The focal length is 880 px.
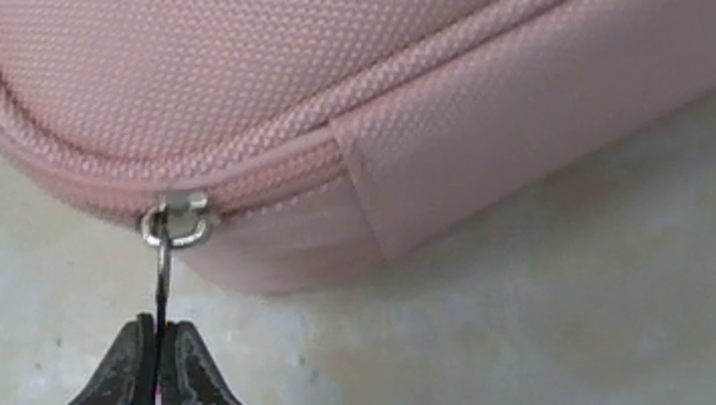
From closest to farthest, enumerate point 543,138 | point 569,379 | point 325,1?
point 325,1 < point 543,138 < point 569,379

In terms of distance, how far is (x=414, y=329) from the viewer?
214 mm

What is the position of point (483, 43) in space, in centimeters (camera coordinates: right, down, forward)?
(1.7, -2.2, 13.0)

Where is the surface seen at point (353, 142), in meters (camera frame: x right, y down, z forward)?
(-0.001, -0.009, 0.129)

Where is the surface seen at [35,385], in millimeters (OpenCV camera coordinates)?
(-86, 49, 221)

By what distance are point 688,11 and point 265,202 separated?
0.228 feet

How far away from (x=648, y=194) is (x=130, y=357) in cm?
14.0

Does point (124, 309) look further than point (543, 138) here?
Yes

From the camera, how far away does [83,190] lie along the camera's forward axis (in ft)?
0.434

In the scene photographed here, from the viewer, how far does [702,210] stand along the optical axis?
0.214m

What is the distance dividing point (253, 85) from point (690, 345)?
0.128 meters

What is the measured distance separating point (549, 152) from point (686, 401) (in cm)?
7.3

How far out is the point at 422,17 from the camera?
0.417ft

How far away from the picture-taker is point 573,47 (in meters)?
0.135

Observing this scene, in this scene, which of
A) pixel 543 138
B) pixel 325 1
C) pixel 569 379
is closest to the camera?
pixel 325 1

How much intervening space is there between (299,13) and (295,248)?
4.9cm

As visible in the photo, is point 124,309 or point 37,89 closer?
point 37,89

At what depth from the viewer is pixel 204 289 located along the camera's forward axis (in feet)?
0.727

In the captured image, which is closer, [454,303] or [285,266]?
[285,266]

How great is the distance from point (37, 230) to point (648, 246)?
0.154m

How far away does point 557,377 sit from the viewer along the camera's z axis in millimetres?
209

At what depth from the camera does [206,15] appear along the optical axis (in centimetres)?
12.8

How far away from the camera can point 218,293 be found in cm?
22.1
